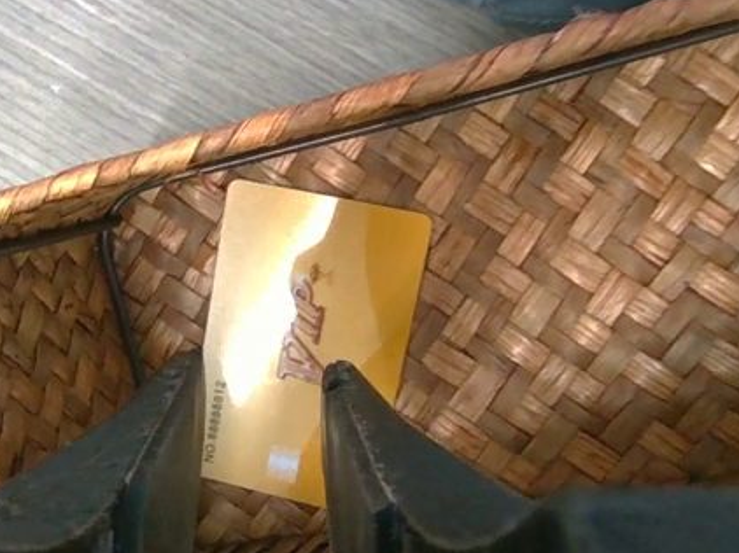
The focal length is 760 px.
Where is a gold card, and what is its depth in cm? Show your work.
Pixel: (323, 256)
Opposite edges: (275, 493), (332, 197)
Size in the image = √((332 - 275)² + (493 - 197)²) = 301 px
Actual size ≈ 8.5 cm
Distance = focal length × actual size / size in the image = 760 × 8.5 / 301 = 21.5 cm
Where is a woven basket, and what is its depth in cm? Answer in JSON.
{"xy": [683, 329], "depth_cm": 18.5}
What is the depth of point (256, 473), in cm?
21.6
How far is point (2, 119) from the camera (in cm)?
21.6
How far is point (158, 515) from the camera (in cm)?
9.5
